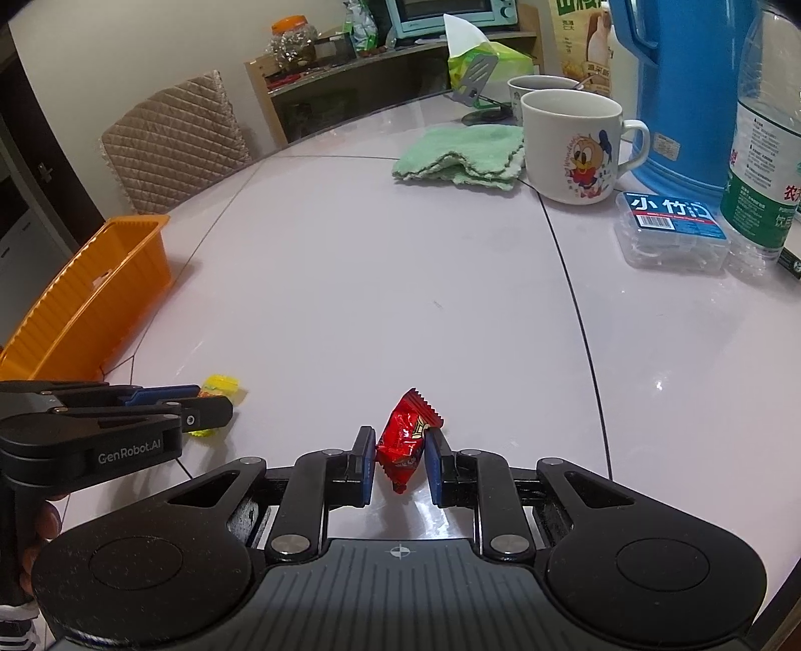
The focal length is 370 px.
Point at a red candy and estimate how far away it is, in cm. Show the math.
Position in the image: (407, 441)
Opposite edges: (385, 473), (426, 402)
Apparent span = √((426 − 385)² + (473 − 402)²) = 82 px
Real span ≈ 3.3 cm
Depth = focal length × real span ÷ apparent span = 370 × 3.3 ÷ 82 = 14.9 cm
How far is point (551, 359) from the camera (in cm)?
19.4
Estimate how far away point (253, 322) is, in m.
0.268
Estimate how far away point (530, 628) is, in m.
0.037
